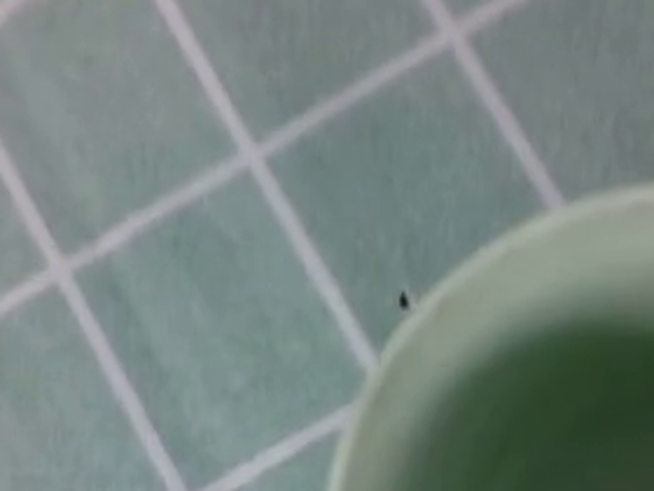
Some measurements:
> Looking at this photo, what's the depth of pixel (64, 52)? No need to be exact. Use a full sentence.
The estimated depth of pixel (64, 52) from the camera is 29 cm.
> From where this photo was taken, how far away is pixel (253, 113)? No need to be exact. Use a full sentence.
The distance from the camera to pixel (253, 113) is 28 cm.
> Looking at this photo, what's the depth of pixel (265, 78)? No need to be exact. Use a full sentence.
The depth of pixel (265, 78) is 28 cm.
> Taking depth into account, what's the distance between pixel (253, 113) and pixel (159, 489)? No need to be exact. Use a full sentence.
The estimated distance from pixel (159, 489) to pixel (253, 113) is 7 cm.
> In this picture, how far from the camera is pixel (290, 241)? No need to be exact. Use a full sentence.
In camera coordinates, pixel (290, 241) has a depth of 27 cm.
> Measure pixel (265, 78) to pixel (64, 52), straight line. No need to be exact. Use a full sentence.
The Euclidean distance from pixel (265, 78) to pixel (64, 52) measures 4 cm.
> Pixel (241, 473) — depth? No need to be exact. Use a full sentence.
The camera sees pixel (241, 473) at a depth of 26 cm.
